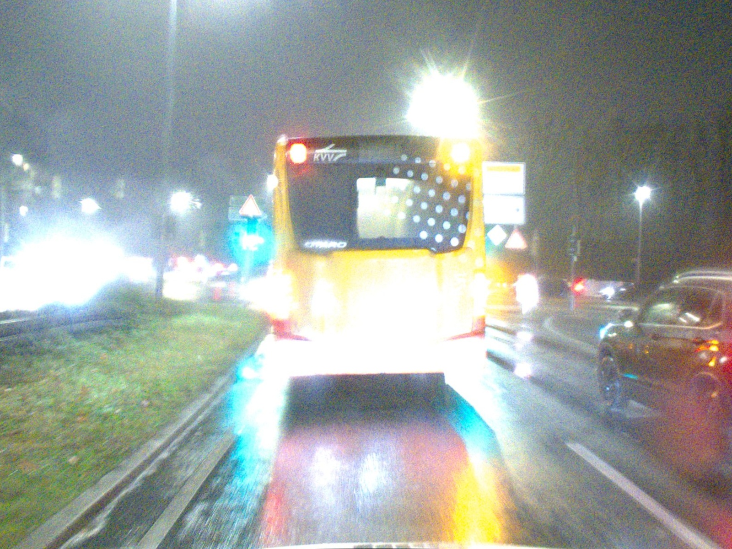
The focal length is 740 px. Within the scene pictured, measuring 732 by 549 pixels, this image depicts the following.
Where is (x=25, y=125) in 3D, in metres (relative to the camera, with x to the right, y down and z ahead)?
(-22.52, -9.43, 49.06)

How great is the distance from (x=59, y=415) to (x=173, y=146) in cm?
1198

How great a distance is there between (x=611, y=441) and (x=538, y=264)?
60.4 ft

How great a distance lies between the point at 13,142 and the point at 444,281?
164 feet

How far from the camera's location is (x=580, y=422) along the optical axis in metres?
7.59

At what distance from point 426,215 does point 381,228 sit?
0.52 meters

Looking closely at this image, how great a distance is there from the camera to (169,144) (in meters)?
18.0

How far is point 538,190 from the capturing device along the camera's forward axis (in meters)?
30.7

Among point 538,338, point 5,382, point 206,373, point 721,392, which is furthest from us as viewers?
point 538,338

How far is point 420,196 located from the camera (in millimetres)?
8134

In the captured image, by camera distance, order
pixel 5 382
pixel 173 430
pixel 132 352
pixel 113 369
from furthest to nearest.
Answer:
pixel 132 352 → pixel 113 369 → pixel 5 382 → pixel 173 430

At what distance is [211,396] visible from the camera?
878 centimetres

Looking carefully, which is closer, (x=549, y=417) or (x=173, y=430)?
(x=173, y=430)

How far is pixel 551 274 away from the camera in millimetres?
24689

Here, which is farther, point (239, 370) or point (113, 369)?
point (239, 370)

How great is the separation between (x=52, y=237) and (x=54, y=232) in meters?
0.13

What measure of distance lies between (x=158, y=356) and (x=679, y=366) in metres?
7.74

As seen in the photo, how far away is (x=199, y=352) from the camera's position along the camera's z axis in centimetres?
1228

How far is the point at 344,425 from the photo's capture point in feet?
25.2

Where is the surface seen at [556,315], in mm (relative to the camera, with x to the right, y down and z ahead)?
(6518, 1330, 25229)

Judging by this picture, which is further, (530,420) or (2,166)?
(2,166)

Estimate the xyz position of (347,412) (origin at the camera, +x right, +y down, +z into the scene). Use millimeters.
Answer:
(-201, 1451, 8149)

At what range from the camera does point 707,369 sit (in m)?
5.71
